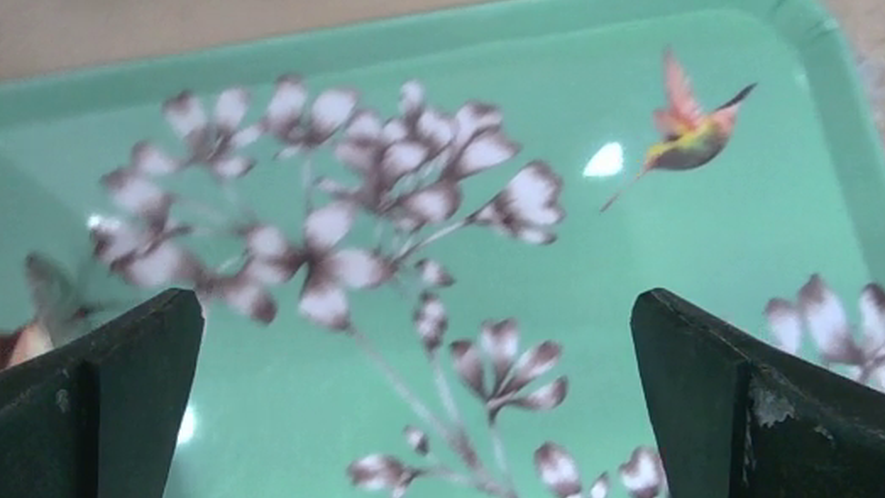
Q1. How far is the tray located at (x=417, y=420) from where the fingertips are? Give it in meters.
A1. 0.128 m.

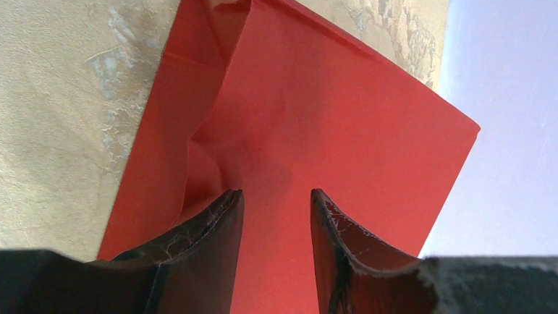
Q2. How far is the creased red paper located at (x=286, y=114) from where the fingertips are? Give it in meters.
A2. 0.042 m.

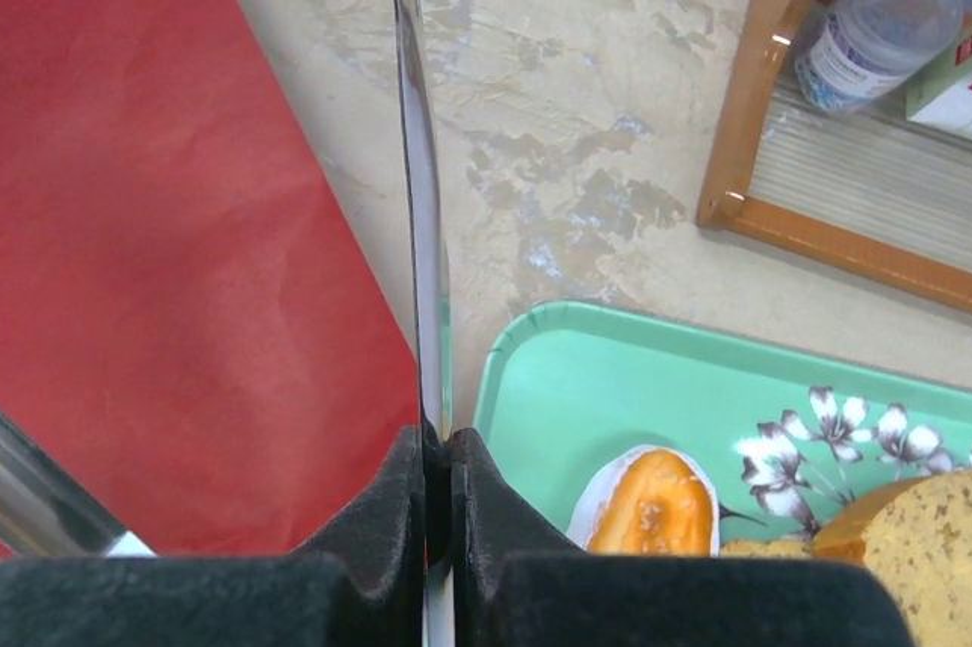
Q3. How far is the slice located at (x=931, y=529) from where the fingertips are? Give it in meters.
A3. 0.281 m.

